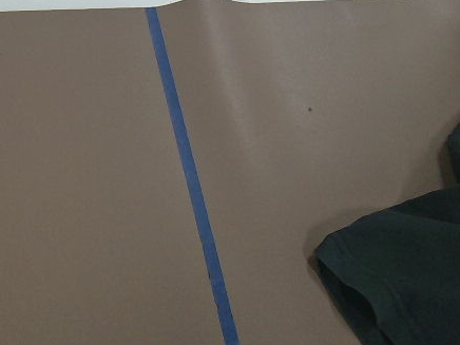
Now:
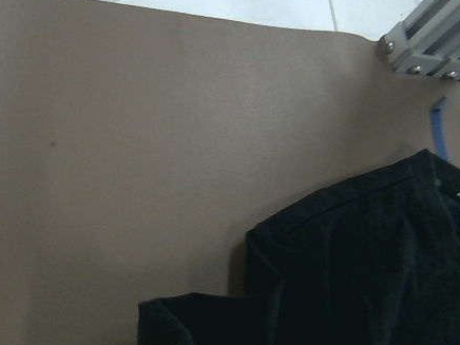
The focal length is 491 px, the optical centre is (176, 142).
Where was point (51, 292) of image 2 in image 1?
[351, 201]
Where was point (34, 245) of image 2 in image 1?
[329, 175]
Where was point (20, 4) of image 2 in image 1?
[246, 14]
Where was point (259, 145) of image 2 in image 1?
[427, 84]
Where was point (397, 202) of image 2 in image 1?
out of view
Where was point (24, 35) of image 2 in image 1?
[259, 36]
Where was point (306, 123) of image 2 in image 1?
[449, 63]
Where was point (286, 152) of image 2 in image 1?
[444, 86]
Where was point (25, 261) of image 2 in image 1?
[329, 185]
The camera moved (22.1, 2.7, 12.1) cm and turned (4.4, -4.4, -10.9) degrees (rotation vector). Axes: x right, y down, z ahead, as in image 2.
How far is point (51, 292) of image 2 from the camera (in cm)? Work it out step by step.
In image 1: (351, 201)
Lens distortion: small
With the camera's turn undone = (351, 201) rotated by (-4.4, 4.4, 10.9) degrees = (379, 279)
Disparity in x = 379 − 51 = 328 px
Pixels from centre = 379 − 176 = 203 px
Depth = (focal length × move right − pixels from centre × move ahead) / disparity = (491 × 22.1 − 203 × 12.1) / 328 = (10851.1 − 2456.3) / 328 = 8394.8 / 328 = 25.6 cm
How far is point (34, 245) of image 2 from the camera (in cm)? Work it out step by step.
In image 1: (329, 175)
Lens distortion: small
With the camera's turn undone = (329, 175) rotated by (-4.4, 4.4, 10.9) degrees = (360, 248)
Disparity in x = 360 − 34 = 326 px
Pixels from centre = 360 − 176 = 184 px
Depth = (focal length × move right − pixels from centre × move ahead) / disparity = (491 × 22.1 − 184 × 12.1) / 326 = (10851.1 − 2226.4) / 326 = 8624.7 / 326 = 26.5 cm
